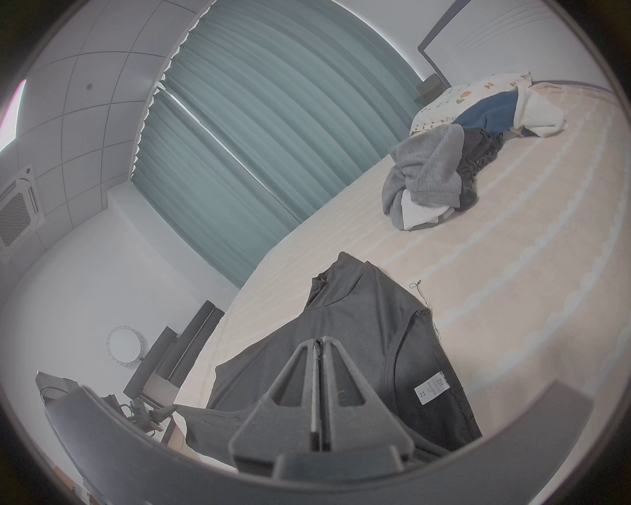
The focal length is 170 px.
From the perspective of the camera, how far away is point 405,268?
257 millimetres

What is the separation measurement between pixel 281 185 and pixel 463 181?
5.101ft

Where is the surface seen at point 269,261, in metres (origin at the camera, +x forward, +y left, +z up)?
(1.196, 0.325, -0.061)

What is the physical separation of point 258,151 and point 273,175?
273 millimetres

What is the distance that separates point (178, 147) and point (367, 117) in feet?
6.619

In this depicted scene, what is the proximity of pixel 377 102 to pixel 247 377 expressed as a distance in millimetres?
1777

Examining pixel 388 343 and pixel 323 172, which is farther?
pixel 323 172

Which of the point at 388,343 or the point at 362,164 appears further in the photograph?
the point at 362,164

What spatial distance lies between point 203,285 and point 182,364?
1.127 metres

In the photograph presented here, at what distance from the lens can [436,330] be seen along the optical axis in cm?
15.4

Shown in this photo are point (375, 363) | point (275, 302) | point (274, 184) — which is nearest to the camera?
point (375, 363)

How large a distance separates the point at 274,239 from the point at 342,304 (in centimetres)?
172.6

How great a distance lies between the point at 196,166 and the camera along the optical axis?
154.9 cm

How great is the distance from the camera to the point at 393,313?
20.6 cm

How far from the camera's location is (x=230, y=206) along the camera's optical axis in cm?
178.2

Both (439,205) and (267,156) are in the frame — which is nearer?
(439,205)

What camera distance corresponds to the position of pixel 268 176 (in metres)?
1.527

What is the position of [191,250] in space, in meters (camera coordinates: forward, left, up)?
(2.286, 1.916, 0.035)

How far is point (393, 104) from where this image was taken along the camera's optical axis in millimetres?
1025

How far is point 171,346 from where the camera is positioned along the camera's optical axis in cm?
150.6

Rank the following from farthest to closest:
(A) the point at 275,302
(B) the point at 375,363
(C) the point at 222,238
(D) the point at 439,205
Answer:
(C) the point at 222,238
(A) the point at 275,302
(D) the point at 439,205
(B) the point at 375,363

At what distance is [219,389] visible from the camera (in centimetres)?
35.9

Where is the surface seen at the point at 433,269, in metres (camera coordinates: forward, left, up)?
(0.213, -0.169, -0.023)
